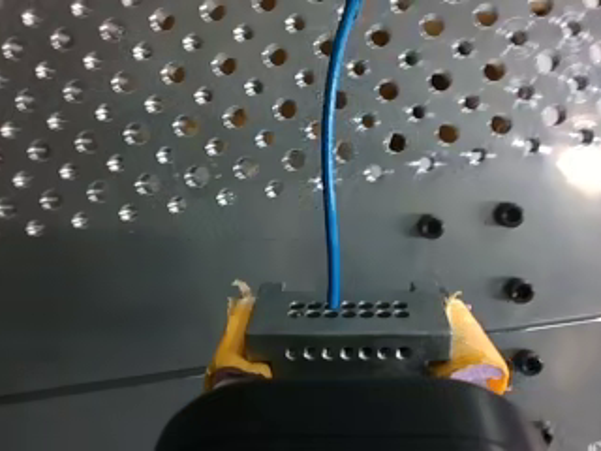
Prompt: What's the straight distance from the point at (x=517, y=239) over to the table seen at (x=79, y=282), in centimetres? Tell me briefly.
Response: ~17.7 cm

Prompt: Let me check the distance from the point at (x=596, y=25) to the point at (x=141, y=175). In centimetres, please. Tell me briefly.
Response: Just about 18.2 cm.

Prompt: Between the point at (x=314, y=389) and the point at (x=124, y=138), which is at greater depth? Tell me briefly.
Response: The point at (x=124, y=138) sits farther back.

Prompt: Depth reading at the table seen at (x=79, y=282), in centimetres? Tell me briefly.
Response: Maybe 23.9 cm.

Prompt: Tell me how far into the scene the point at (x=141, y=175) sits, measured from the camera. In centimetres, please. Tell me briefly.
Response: Roughly 23.1 cm.

